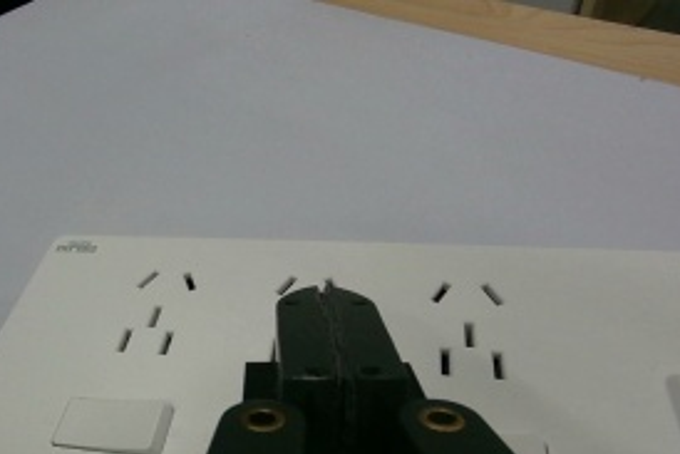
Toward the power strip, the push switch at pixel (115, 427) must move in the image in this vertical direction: up.
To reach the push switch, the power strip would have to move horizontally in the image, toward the left.
